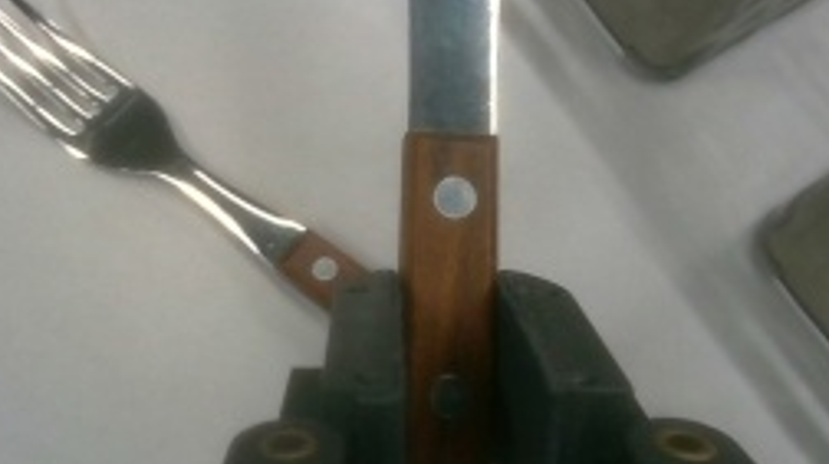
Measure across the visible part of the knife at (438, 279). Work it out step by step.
True size ≈ 1.1 cm
Edge pixels: (404, 279), (496, 280)
Apparent size = √((496 - 404)² + (280 - 279)²) = 92 px
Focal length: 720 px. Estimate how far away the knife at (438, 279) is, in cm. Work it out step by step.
Depth = focal length · true size / apparent size = 720 · 1.1 / 92 = 8.6 cm
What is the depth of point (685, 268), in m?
0.184
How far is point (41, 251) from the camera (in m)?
0.180
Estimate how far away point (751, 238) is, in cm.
18.6
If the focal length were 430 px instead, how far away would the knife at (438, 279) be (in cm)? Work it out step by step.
Depth = focal length · true size / apparent size = 430 · 1.1 / 92 = 5.1 cm
